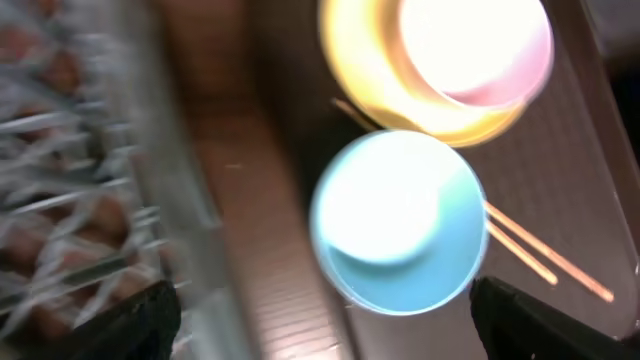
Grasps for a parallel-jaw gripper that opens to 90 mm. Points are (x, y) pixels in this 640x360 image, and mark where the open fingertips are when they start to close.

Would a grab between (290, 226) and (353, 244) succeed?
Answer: Yes

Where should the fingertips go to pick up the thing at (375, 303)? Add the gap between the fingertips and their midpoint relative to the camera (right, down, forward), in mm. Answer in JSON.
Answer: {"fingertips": [[391, 209], [394, 125]], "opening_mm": 64, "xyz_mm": [53, -11, 245]}

